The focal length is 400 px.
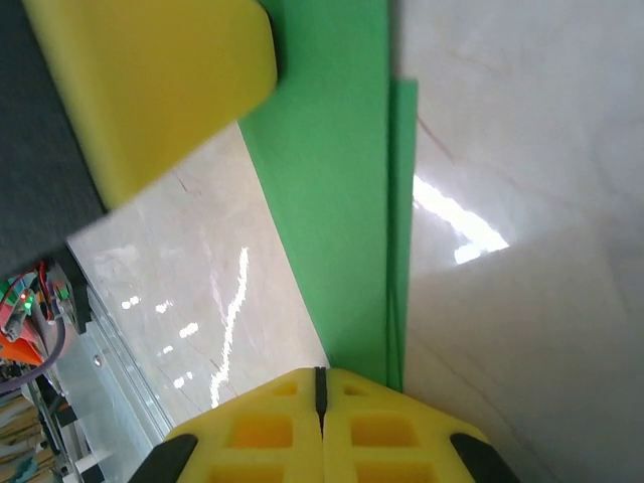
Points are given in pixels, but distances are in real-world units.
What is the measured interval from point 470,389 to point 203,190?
8.5 centimetres

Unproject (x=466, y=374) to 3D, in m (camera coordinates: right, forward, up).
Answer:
(0.025, 0.066, -0.022)

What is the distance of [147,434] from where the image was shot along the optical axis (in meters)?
0.273

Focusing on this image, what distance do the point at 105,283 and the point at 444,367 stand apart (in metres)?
0.228

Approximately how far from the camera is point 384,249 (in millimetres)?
69

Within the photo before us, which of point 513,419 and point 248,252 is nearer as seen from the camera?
point 513,419

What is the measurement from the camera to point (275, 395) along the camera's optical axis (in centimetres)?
7.7

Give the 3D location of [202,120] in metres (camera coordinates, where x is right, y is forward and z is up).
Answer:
(-0.018, 0.062, 0.019)

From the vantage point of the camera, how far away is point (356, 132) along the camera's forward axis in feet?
0.214

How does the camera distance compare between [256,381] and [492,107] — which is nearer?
[492,107]

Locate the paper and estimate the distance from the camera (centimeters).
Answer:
[337,201], 7.3 centimeters

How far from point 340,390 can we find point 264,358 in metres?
0.044

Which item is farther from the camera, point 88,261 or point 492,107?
point 88,261

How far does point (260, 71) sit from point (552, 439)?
0.245 ft

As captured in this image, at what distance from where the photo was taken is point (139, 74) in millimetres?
52

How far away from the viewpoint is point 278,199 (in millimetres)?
87

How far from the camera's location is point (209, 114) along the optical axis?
0.206ft

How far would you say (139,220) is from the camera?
0.161m
